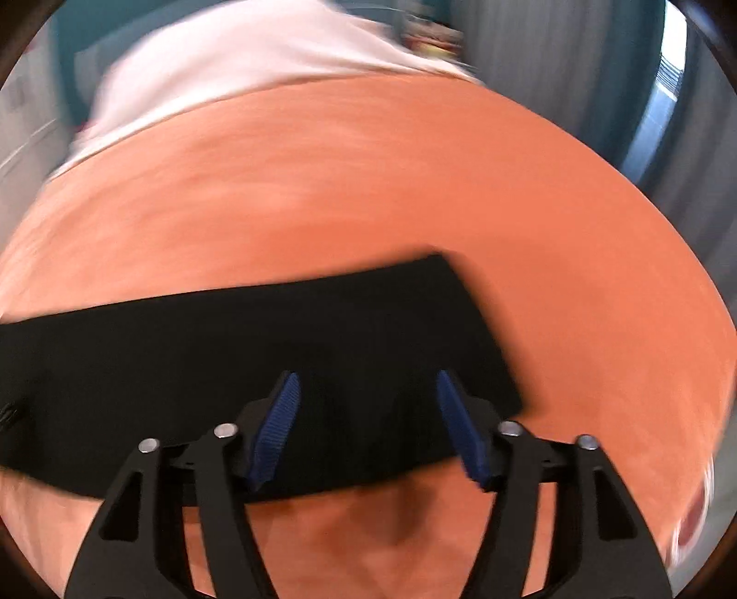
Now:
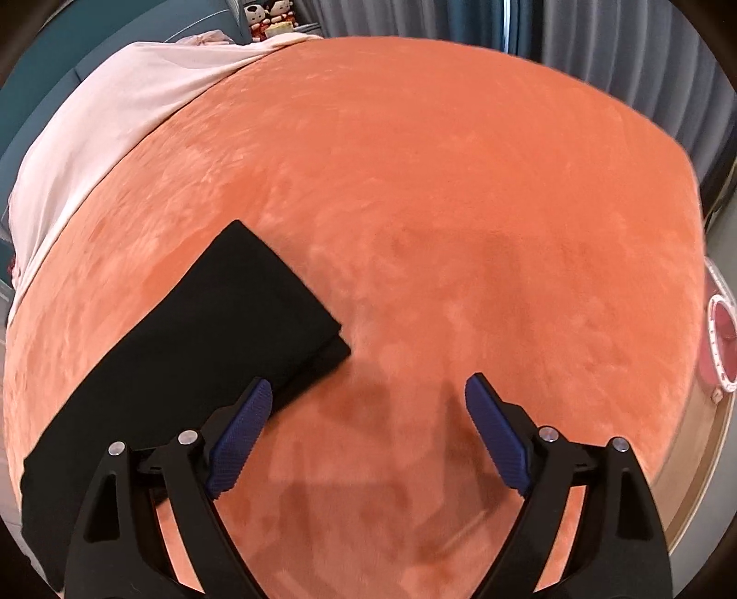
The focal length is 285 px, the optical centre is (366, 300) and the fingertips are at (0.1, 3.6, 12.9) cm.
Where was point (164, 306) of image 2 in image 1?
[287, 286]
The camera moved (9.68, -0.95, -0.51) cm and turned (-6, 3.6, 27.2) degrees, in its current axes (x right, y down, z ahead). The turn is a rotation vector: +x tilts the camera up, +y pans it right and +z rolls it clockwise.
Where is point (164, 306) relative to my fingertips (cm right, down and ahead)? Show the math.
Match in image 1: (287, 286)
Lens distortion: too large to triangulate
Depth ≈ 17.4 cm
Right of the camera ≈ -15.1 cm
Down from the camera ≈ 0.5 cm
Offset = (right, down, depth) − fingertips = (-15.1, 0.5, 17.4) − (0.1, 3.6, 12.9) = (-15.2, -3.1, 4.5) cm
Between the fingers? no
